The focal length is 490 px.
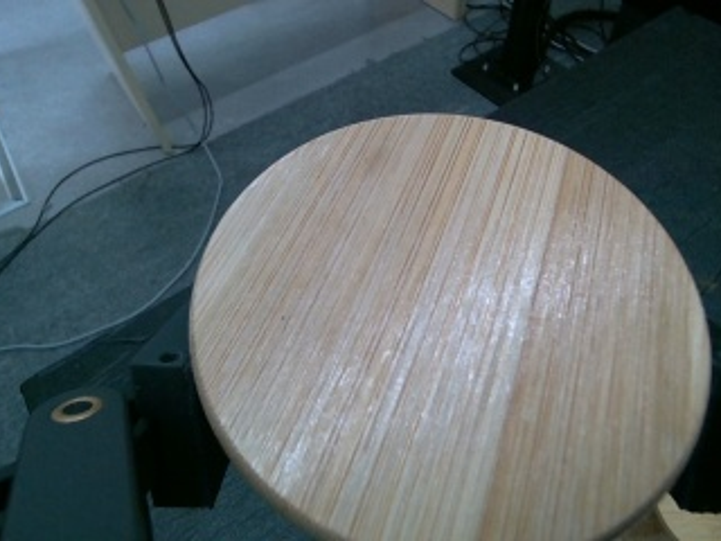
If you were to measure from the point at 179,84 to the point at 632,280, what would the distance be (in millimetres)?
2112

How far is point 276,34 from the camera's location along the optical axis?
206.1 centimetres

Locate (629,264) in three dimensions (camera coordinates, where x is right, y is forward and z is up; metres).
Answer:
(0.043, 0.077, 0.001)

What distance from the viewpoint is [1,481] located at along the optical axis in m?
0.07

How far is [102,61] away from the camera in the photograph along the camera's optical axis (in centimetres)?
208.2

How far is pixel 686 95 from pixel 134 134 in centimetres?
182.4

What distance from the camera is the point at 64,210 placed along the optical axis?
1586mm

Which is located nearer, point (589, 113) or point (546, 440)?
point (546, 440)

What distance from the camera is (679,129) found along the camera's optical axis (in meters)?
0.31

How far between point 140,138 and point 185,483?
1.91m

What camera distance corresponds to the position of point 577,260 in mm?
77

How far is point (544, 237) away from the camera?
0.08 metres

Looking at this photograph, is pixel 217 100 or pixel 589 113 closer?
pixel 589 113

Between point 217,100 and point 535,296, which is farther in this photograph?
point 217,100

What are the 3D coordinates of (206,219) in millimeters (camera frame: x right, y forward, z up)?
(-466, 1505, 154)

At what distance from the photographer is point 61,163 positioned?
172.7 cm

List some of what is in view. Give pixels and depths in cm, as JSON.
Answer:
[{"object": "round wooden lid", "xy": [454, 327], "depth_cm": 7.1}]

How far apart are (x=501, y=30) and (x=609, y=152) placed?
1.90 m
